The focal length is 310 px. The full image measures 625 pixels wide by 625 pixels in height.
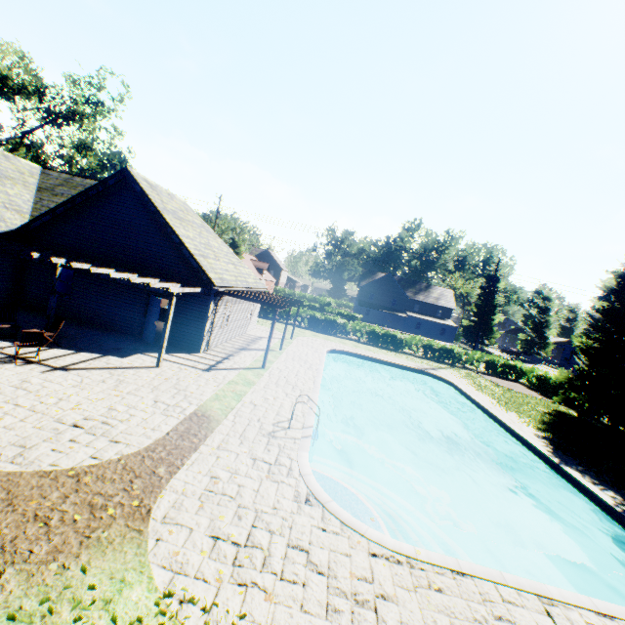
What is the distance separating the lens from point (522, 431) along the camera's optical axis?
1552 cm

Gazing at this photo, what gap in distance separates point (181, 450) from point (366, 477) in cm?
785

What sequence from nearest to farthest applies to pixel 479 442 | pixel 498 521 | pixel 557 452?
pixel 498 521 → pixel 557 452 → pixel 479 442

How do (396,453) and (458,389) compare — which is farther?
(458,389)

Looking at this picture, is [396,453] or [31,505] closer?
[31,505]

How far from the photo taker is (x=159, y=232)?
15.1 meters

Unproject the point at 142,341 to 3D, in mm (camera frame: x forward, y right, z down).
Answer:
(15031, -8197, 1386)

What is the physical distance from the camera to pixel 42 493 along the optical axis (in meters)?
5.32

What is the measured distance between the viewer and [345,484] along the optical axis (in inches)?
307

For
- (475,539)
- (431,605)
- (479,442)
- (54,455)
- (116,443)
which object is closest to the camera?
(431,605)

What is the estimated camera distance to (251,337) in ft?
72.0

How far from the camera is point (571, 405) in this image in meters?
21.6

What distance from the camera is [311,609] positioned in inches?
177

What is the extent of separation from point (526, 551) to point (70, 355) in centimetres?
1686

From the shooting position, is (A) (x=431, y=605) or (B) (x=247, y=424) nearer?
(A) (x=431, y=605)

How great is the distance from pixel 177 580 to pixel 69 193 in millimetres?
22100

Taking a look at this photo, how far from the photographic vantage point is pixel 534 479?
13.3 m

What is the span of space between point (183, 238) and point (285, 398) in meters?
8.90

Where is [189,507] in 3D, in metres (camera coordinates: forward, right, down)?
(5.79, -2.27, 3.61)

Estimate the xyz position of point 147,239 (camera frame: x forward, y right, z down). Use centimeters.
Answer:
(1518, -799, -353)

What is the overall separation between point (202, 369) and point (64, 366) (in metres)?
4.59

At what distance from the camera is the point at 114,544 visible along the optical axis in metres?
4.75

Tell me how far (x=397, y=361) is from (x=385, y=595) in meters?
22.4
